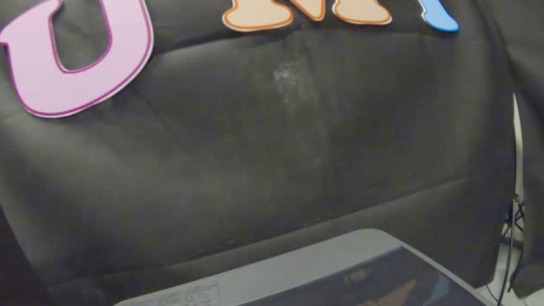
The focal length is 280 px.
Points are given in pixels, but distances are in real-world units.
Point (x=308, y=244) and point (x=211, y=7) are 47.4 cm apart.
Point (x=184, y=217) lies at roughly 40.2 cm from the camera.
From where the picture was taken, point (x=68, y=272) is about 35.7 cm away.
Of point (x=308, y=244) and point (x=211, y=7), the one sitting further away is point (x=308, y=244).
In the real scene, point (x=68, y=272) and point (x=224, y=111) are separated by 40.7 cm, point to point.
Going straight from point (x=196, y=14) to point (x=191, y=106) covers 17.5 cm.
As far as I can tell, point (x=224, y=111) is 40.8 cm from the camera.
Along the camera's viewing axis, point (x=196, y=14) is 38.4 cm out.
